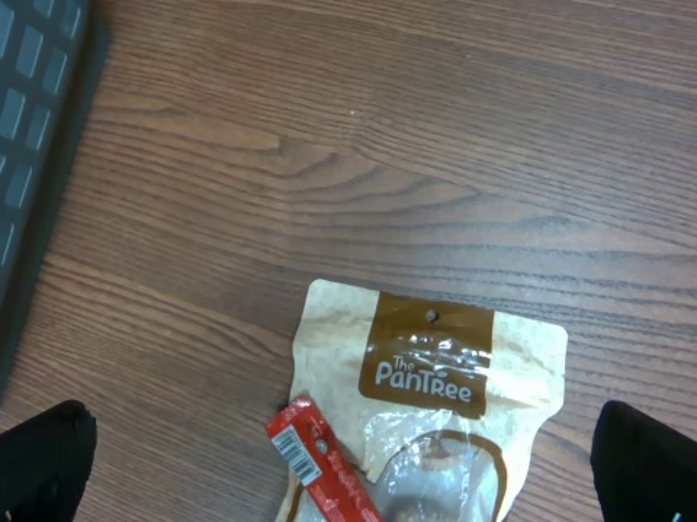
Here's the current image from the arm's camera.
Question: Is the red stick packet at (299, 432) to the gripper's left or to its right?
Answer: left

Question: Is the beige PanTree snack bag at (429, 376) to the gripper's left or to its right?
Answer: right

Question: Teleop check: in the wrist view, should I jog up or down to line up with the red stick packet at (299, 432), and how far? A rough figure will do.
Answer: down 141 millimetres

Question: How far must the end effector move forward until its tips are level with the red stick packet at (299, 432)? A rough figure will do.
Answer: 135 millimetres

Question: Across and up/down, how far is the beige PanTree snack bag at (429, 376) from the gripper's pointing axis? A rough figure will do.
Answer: right 55 millimetres, then down 109 millimetres

